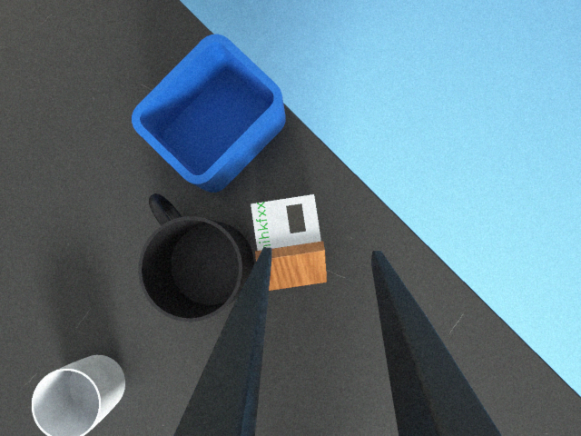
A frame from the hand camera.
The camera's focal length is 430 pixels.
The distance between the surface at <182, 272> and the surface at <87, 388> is 152 millimetres.
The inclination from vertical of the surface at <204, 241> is 90 deg.
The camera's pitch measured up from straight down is 4 deg.
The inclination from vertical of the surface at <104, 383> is 2 deg.
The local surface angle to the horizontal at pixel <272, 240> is 0 deg.
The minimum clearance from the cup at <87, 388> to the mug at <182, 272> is 94 millimetres.
